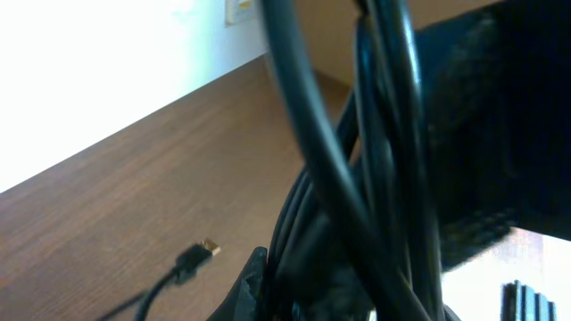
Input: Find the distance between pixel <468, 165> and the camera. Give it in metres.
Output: 0.070 m
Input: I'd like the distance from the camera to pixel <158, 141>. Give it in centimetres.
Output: 57.5 cm
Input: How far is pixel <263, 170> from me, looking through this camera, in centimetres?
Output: 56.9 cm
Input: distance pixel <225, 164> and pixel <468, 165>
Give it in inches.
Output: 20.5 in
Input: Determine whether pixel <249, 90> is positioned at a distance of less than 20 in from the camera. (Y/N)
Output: N
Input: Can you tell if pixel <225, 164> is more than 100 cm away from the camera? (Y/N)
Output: N
